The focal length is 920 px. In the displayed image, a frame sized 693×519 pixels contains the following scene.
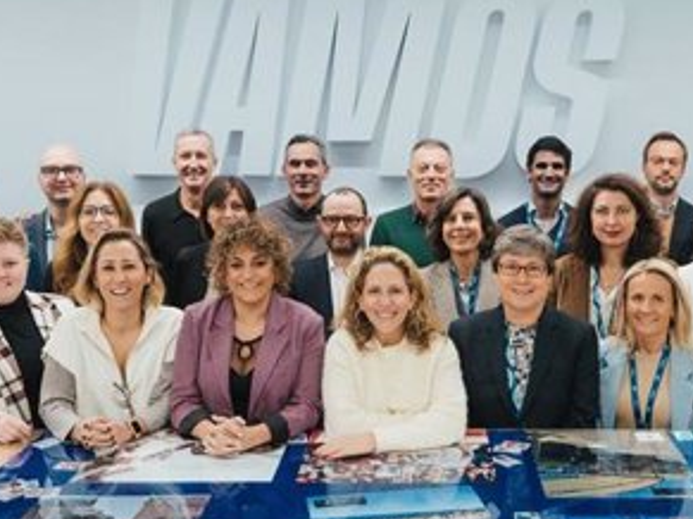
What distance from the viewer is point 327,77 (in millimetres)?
4704

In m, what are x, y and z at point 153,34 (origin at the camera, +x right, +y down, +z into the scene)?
(-0.96, -1.14, 4.76)

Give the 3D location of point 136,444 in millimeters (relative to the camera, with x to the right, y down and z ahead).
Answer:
(-575, 513, 2621)

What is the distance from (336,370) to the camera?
267 centimetres

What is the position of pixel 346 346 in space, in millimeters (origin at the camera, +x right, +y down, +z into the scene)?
(5, 253, 2689)

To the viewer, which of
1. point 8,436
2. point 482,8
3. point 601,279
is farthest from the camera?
point 482,8

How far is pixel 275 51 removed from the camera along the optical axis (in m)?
4.69

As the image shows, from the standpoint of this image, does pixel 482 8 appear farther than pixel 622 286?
Yes

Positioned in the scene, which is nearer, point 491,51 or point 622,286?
point 622,286

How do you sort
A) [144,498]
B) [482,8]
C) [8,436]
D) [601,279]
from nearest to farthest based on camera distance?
[144,498] → [8,436] → [601,279] → [482,8]

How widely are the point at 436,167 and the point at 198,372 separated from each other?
1507 millimetres

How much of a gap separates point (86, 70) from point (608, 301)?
303 centimetres

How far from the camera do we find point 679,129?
15.2 feet

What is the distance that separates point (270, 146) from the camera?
4741 millimetres

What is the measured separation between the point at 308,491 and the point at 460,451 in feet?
1.49

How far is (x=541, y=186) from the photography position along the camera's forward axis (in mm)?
3938

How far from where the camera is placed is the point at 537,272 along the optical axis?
2659 mm

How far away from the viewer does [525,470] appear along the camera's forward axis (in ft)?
7.44

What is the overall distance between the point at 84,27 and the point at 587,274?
9.75ft

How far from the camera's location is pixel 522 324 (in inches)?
109

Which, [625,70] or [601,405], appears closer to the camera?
[601,405]

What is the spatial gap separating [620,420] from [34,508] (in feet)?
5.39

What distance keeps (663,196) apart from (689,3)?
1.18m
